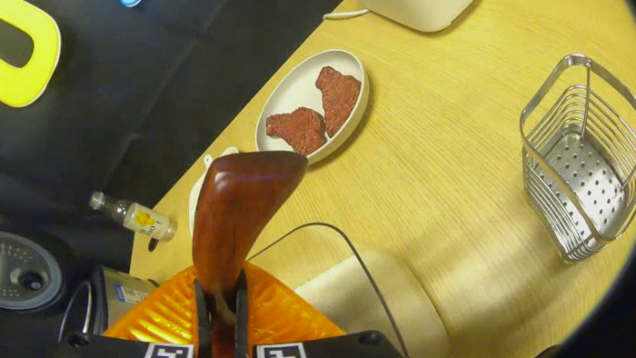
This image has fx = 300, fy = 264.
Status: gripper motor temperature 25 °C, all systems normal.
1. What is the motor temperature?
The gripper motor temperature is 25 °C.
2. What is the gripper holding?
It is holding a dark reddish-brown, glossy object that looks like a wooden handle or utensil.
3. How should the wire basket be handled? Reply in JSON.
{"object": "wire basket", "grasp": "grip the rim or handle firmly", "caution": "avoid bending the thin wires"}
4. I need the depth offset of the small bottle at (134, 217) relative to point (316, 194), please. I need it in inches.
Around 4.7in, I think.
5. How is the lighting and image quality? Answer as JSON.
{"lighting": "bright on the table, dark at upper left", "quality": "slightly soft", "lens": "wide-angle with dark corners"}
